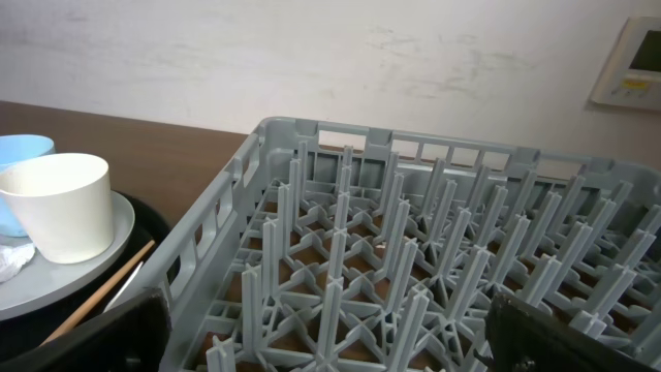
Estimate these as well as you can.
Operator: What is the 3D position of the white tissue relative to the camera, given as x, y, z in inches with axes x right, y down, z forward?
Robot: (-11.6, 2.7, 12.4)
